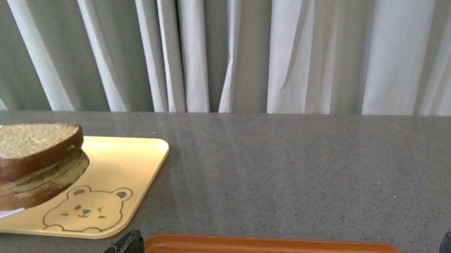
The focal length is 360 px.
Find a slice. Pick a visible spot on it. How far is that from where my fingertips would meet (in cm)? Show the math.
Where the fingertips would meet: pixel (290, 241), depth ≈ 10.0 cm
Slice: pixel (27, 192), depth ≈ 38.0 cm
Forward = object depth − fingertip depth = 38.0 − 10.0 = 28.0 cm
Right of the fingertips ≈ -26.0 cm
Down from the fingertips ≈ 1.1 cm
Distance = √(forward² + right² + down²) = √(28.0² + (-26.0)² + 1.1²) = 38.2 cm
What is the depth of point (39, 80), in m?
0.720
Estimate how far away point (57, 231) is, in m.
0.438
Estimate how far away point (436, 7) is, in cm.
55.1
